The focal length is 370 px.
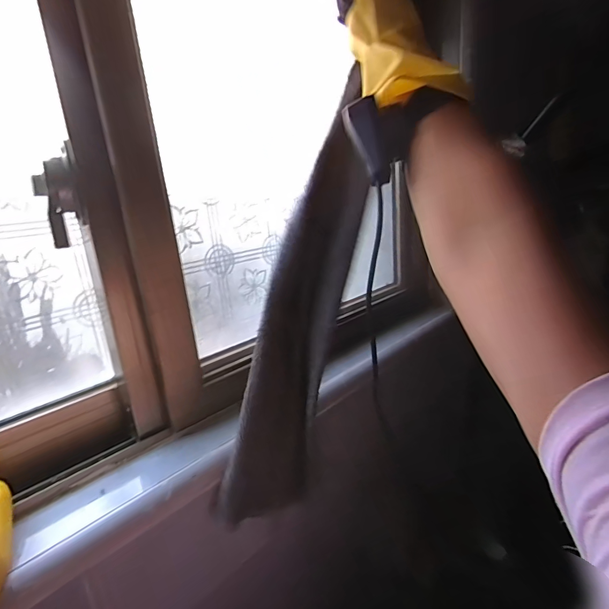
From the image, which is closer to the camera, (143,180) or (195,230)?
(143,180)

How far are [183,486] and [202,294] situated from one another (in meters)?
0.179

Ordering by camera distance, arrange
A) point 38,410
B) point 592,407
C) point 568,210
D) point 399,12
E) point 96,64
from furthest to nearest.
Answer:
point 568,210 → point 399,12 → point 38,410 → point 96,64 → point 592,407

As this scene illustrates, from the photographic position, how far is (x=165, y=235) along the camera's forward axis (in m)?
0.330

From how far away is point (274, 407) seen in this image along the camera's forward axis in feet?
1.167

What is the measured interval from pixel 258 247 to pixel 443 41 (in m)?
0.484

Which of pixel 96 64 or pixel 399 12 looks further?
pixel 399 12

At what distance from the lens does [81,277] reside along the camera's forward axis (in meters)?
0.335

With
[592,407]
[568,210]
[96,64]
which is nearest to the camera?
[592,407]

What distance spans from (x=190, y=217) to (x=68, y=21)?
163mm

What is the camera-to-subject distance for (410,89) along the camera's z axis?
314 mm

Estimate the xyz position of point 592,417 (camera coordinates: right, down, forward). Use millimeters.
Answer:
(137, 54, 178)

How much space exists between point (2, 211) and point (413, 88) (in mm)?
344

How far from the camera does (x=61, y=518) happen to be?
27.9cm

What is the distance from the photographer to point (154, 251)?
0.325 metres

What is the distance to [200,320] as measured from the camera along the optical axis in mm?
390

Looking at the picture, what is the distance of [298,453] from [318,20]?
0.499 metres

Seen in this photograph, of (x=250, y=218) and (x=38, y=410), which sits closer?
(x=38, y=410)

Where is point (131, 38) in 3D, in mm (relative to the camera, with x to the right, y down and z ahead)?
(-132, -203, 286)

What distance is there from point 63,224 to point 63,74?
0.354 ft

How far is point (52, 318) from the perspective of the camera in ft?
1.063

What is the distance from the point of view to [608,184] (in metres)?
1.029

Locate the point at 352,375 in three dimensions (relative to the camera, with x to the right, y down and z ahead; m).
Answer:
(0.058, 0.086, 0.454)
